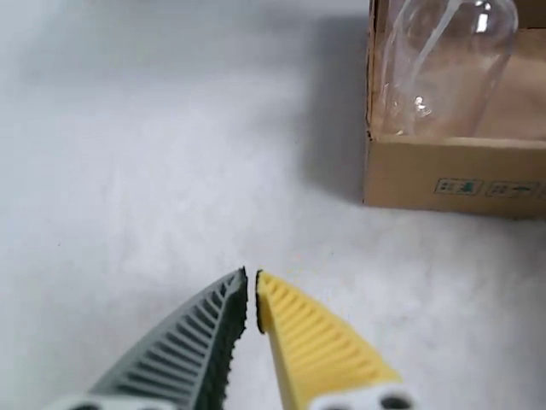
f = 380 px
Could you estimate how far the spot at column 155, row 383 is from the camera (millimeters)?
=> 83 millimeters.
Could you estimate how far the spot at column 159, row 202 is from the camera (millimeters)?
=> 226 millimeters.
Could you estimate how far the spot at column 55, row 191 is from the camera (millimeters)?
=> 239 millimeters.
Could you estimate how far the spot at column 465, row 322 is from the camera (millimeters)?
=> 173 millimeters.
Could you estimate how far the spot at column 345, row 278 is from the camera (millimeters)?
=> 190 millimeters.
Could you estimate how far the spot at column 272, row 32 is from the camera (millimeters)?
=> 295 millimeters.
